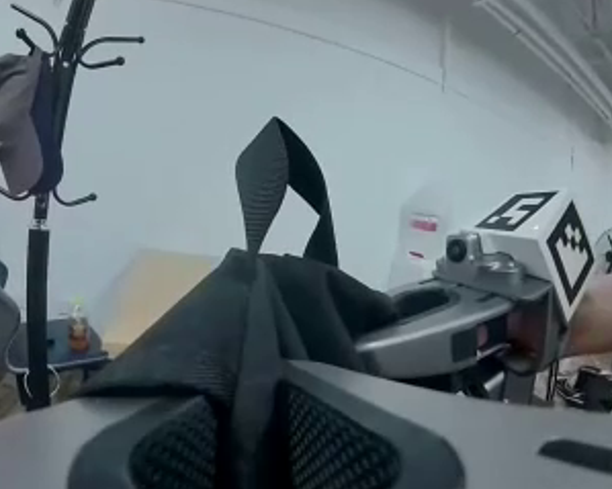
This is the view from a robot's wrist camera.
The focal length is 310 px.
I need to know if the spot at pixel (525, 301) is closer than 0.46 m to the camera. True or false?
True.
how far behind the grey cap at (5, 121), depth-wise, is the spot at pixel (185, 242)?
Approximately 1.22 m.
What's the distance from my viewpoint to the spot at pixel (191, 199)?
Approximately 1.54 m.
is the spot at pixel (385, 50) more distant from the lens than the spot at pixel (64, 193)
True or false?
True.
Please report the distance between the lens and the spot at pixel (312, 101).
Approximately 1.72 m.
